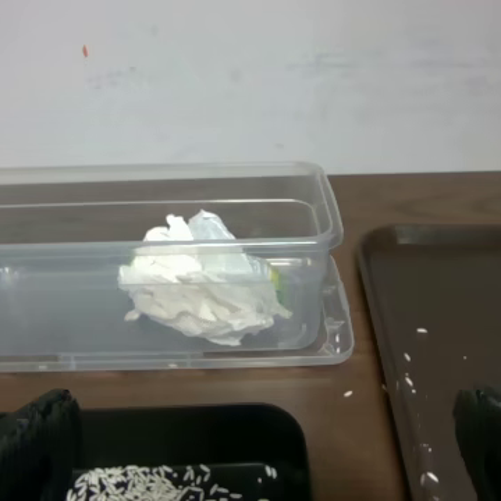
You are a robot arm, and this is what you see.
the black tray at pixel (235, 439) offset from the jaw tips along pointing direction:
10.8 centimeters
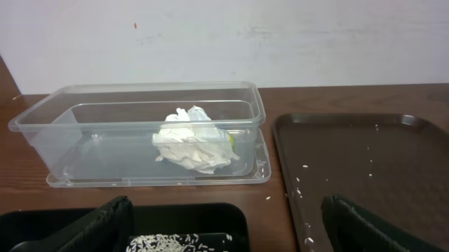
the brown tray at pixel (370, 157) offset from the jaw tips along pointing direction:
23.1 centimeters
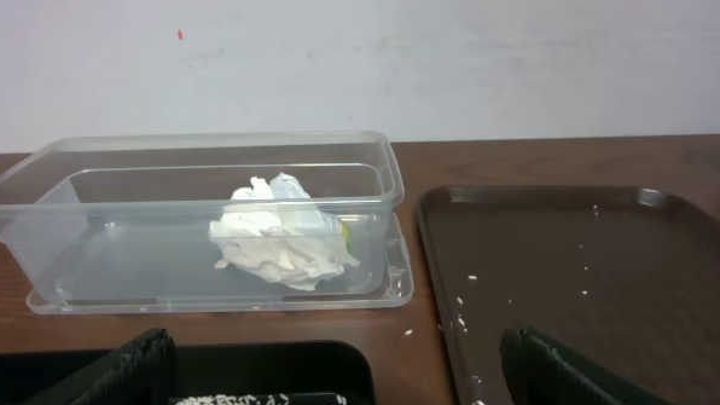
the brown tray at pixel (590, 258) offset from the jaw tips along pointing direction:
23.8 centimeters
